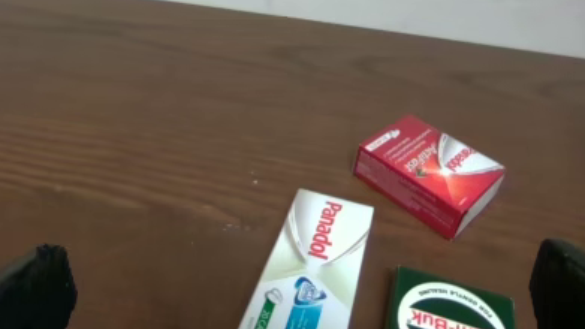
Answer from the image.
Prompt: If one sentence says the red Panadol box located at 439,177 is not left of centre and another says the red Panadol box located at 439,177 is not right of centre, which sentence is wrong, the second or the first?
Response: the second

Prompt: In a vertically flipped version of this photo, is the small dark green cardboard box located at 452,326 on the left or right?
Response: right

